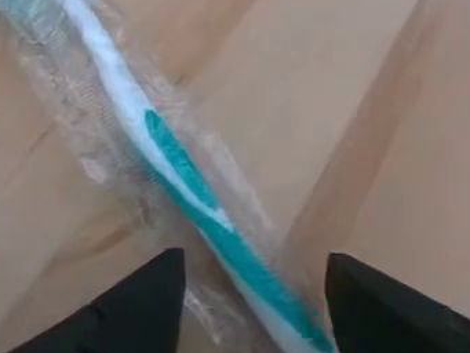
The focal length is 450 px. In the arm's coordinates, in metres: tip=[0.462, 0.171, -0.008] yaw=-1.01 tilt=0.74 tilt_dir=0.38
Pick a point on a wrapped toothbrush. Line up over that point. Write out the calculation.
Wrapped toothbrush: at (185, 181)
Going straight down, the gripper lands at: (264, 268)
Gap right in the image ≈ -0.020 m
Gap up in the image ≈ 0.019 m
Image right, in the arm's axes = (cos(yaw), sin(yaw)) = (cos(-1.01), sin(-1.01)) = (0.532, -0.847)
Image up, in the arm's axes = (-sin(yaw), cos(yaw)) = (0.847, 0.532)
Move = gap right · image right + gap up · image up = -0.020 · (0.532, -0.847) + 0.019 · (0.847, 0.532) = (0.005, 0.027) m
Target = tip + move = (0.462, 0.171) + (0.005, 0.027) = (0.467, 0.198) m
Distance to move = √(0.005² + 0.027²) = 0.027 m
Lined up to begin with (within 0.02 m)? 0.027 ≥ 0.02, so no
